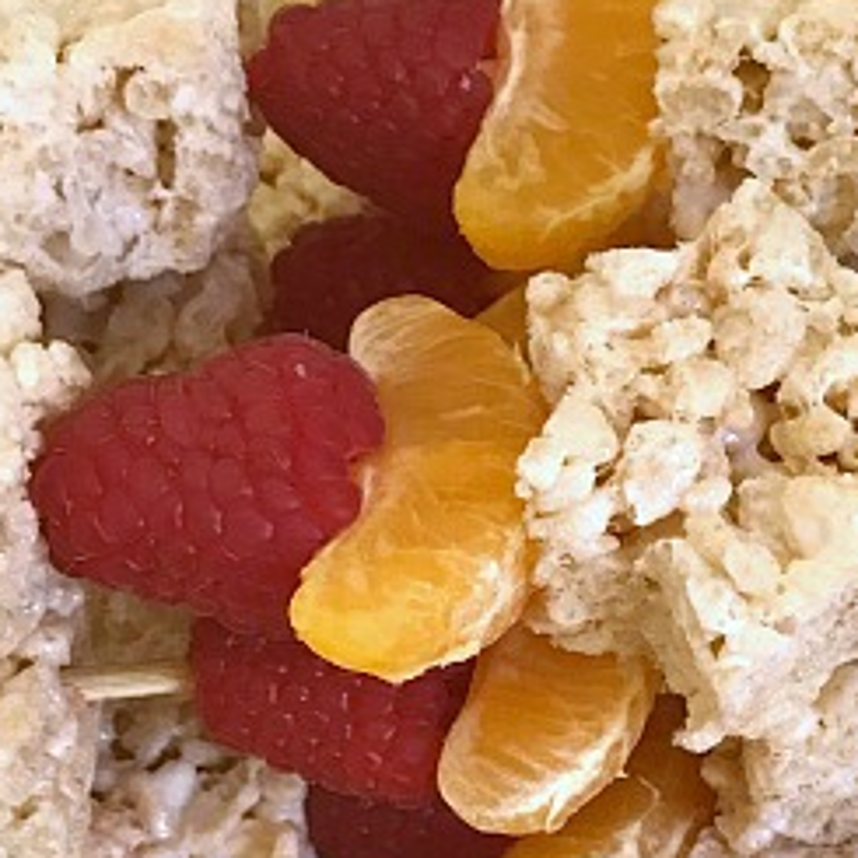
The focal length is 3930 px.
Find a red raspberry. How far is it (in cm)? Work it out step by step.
Location: (211, 478)
Opposite edges: (47, 541), (379, 411)
Apparent size = sqrt((379 - 47)**2 + (541 - 411)**2) = 357 px
Actual size ~ 2.8 cm
Depth = focal length * actual size / apparent size = 3930 * 2.8 / 357 = 30.8 cm
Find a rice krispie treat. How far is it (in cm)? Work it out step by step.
Location: (751, 464)
Opposite edges: (702, 232), (800, 716)
Apparent size = sqrt((800 - 702)**2 + (716 - 232)**2) = 494 px
Actual size ~ 3.9 cm
Depth = focal length * actual size / apparent size = 3930 * 3.9 / 494 = 31.0 cm
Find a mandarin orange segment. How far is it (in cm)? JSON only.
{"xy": [569, 71], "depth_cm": 33.1}
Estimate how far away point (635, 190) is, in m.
0.33
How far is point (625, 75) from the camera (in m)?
0.33
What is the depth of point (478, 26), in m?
0.33
